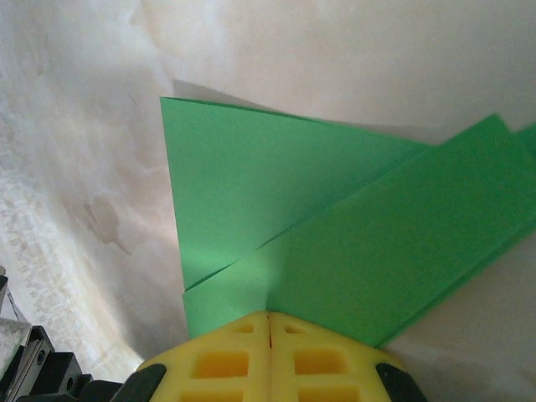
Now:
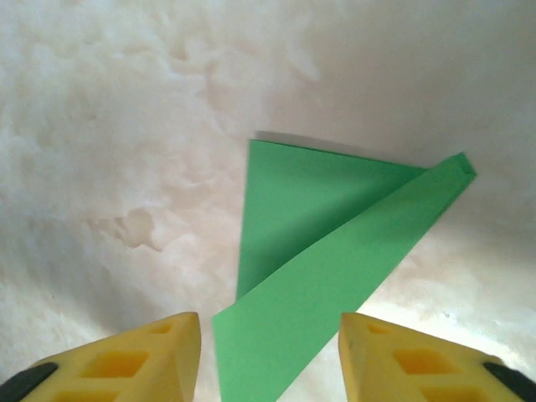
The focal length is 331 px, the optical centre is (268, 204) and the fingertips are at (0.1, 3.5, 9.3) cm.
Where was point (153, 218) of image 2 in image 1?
[116, 210]
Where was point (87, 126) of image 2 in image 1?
[39, 83]
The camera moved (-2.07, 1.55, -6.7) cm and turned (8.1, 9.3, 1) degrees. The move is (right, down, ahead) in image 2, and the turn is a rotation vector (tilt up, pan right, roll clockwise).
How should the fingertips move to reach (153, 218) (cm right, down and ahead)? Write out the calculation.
Same point in image 1: (116, 210)
Lens distortion: small
With the camera's turn undone = (116, 210) rotated by (-8.1, -9.3, -1) degrees = (43, 264)
Disparity in x = 43 - 153 = -110 px
Pixels from centre = 43 - 268 = -225 px
Depth = (focal length × move right - pixels from centre × move ahead) / disparity = (331 × (-2.07) - (-225) × (-6.7)) / (-110) = (-685.17 - 1507.5) / (-110) = -2192.67 / (-110) = 19.9 cm
Right of the camera = (x - centre x) × depth / focal length = (153 - 268) × 19.9 / 331 = -6.9 cm
Down from the camera = (y - centre y) × depth / focal length = (218 - 204) × 19.9 / 331 = 0.8 cm
Offset = (right, down, depth) - fingertips = (-6.9, 0.8, 19.9) - (0.1, 3.5, 9.3) = (-7.0, -2.7, 10.6) cm
Between the fingers? no
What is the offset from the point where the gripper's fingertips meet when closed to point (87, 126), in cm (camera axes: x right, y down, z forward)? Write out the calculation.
Same point in image 1: (39, 83)
Lens distortion: small
With the camera's turn undone = (39, 83) rotated by (-8.1, -9.3, -1) degrees = (-40, 126)
Disparity in x = -40 - 87 = -127 px
Pixels from centre = -40 - 268 = -308 px
Depth = (focal length × move right - pixels from centre × move ahead) / disparity = (331 × (-2.07) - (-308) × (-6.7)) / (-127) = (-685.17 - 2063.6) / (-127) = -2748.77 / (-127) = 21.6 cm
Right of the camera = (x - centre x) × depth / focal length = (87 - 268) × 21.6 / 331 = -11.8 cm
Down from the camera = (y - centre y) × depth / focal length = (126 - 204) × 21.6 / 331 = -5.1 cm
Offset = (right, down, depth) - fingertips = (-11.8, -5.1, 21.6) - (0.1, 3.5, 9.3) = (-11.9, -8.6, 12.3) cm
Between the fingers? no
